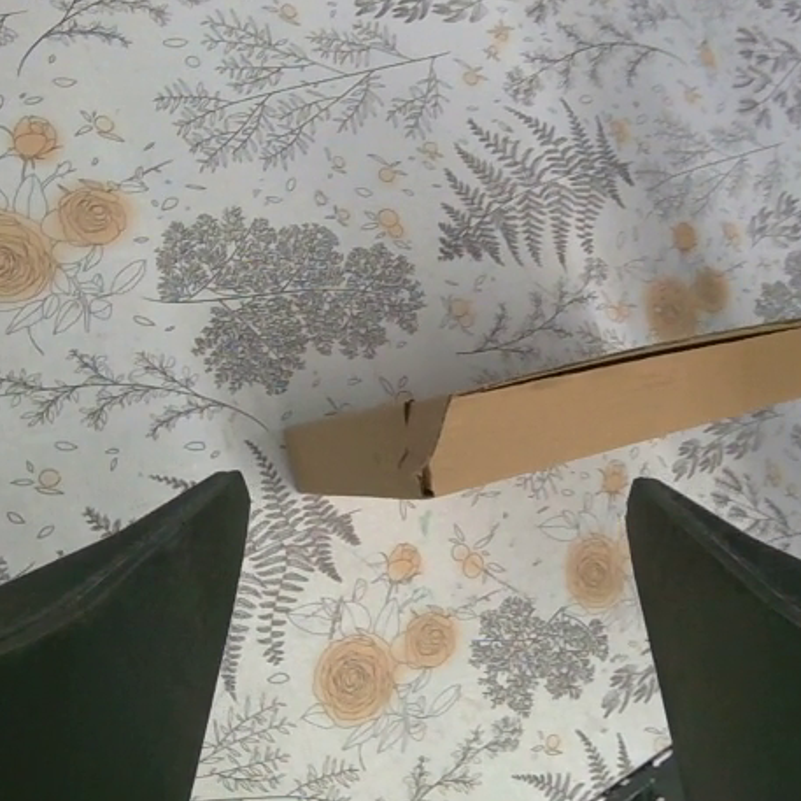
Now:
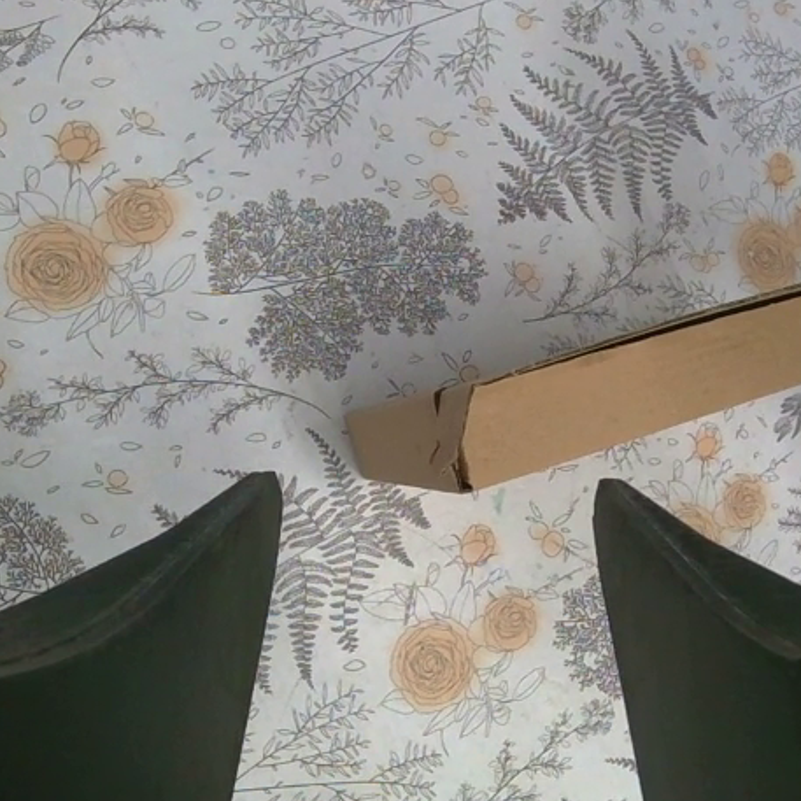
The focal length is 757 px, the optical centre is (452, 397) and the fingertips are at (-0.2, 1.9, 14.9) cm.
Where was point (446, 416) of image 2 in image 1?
[418, 425]
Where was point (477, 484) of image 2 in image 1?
[436, 492]
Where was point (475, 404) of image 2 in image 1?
[450, 413]
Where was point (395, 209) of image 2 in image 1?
[343, 237]
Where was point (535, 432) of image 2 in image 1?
[491, 447]
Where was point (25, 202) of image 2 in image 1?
out of view
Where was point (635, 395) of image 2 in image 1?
[577, 420]
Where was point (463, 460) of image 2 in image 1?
[428, 468]
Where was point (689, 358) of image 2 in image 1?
[625, 390]
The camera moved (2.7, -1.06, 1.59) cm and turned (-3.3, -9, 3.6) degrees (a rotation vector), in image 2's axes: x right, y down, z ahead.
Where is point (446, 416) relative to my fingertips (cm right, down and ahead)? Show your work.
Same point in image 1: (418, 425)
Lens distortion: small
With the camera's turn undone = (418, 425) rotated by (3.3, 9, -3.6) degrees = (538, 380)
Parallax in x = 538 - 446 = 92 px
Pixels from centre = 538 - 452 = 86 px
Depth = (focal length · move right - pixels from centre · move ahead) / parallax = (757 · 2.7 - 86 · 1.59) / 92 = (2043.9 - 136.74) / 92 = 1907.16 / 92 = 20.7 cm
Right of the camera = (x - centre x) · depth / focal length = (446 - 452) · 20.7 / 757 = -0.2 cm
Down from the camera = (y - centre y) · depth / focal length = (416 - 397) · 20.7 / 757 = 0.5 cm
Offset = (right, down, depth) - fingertips = (-0.2, 0.5, 20.7) - (-0.2, 1.9, 14.9) = (0.0, -1.4, 5.8) cm
Between the fingers? no
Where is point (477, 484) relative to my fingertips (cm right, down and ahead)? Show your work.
Same point in image 1: (436, 492)
Lens distortion: small
With the camera's turn undone = (436, 492) rotated by (3.3, 9, -3.6) degrees = (560, 446)
Parallax in x = 560 - 477 = 83 px
Pixels from centre = 560 - 452 = 108 px
Depth = (focal length · move right - pixels from centre · move ahead) / parallax = (757 · 2.7 - 108 · 1.59) / 83 = (2043.9 - 171.72) / 83 = 1872.18 / 83 = 22.6 cm
Right of the camera = (x - centre x) · depth / focal length = (477 - 452) · 22.6 / 757 = 0.7 cm
Down from the camera = (y - centre y) · depth / focal length = (484 - 397) · 22.6 / 757 = 2.6 cm
Offset = (right, down, depth) - fingertips = (0.7, 2.6, 22.6) - (-0.2, 1.9, 14.9) = (0.9, 0.7, 7.7) cm
Between the fingers? no
